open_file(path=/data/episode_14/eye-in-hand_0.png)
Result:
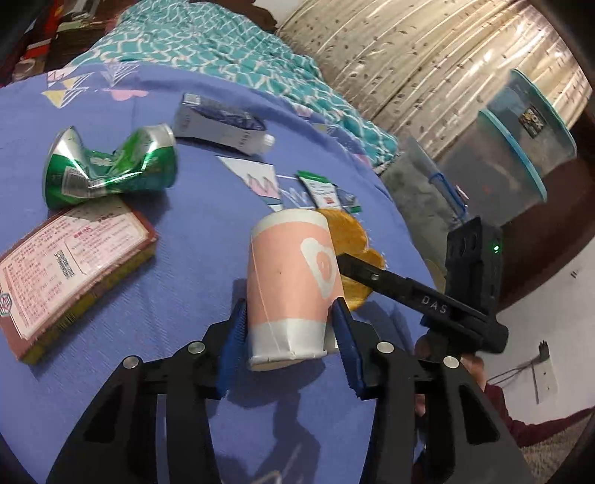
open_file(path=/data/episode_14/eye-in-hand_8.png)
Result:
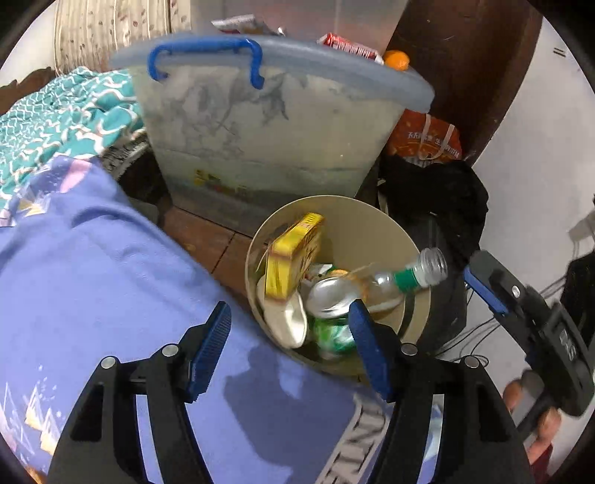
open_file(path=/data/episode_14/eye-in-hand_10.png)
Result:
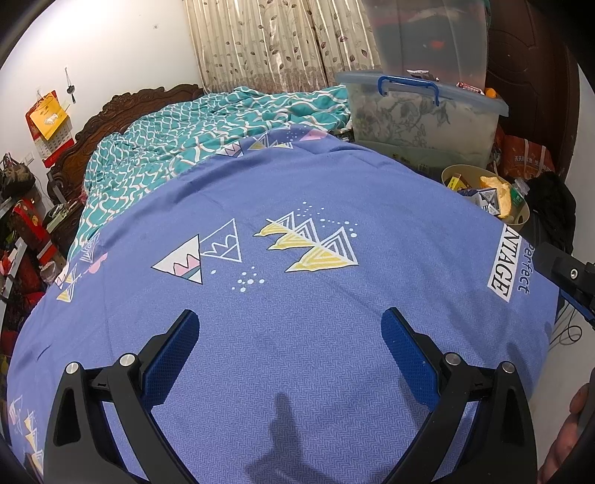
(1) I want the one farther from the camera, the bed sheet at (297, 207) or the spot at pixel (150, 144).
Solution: the spot at pixel (150, 144)
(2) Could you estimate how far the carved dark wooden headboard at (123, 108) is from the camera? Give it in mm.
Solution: 1381 mm
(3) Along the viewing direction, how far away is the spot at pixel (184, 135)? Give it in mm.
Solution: 1098 mm
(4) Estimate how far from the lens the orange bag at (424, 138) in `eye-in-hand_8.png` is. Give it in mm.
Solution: 774 mm
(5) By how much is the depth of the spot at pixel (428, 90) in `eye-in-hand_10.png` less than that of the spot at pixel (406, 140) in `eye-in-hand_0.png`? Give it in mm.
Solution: 282 mm
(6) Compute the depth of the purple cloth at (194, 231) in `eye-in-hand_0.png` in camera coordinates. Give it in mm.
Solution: 175 mm
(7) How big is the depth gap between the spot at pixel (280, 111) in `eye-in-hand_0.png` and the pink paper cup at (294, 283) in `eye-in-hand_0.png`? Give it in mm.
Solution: 325 mm
